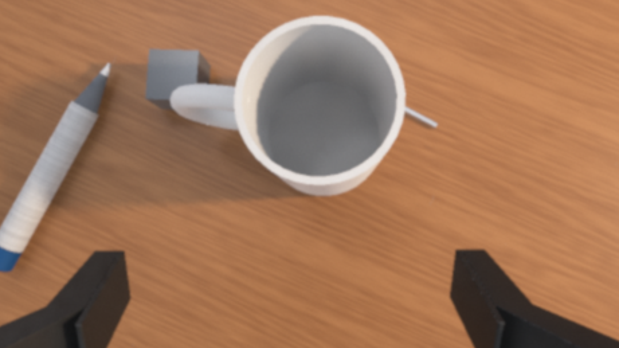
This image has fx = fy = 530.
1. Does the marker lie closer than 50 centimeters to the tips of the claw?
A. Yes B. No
A
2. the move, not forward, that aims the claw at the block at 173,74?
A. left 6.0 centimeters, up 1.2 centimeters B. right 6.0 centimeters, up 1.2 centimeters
A
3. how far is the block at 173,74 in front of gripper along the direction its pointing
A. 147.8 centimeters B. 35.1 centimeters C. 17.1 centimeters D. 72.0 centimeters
C
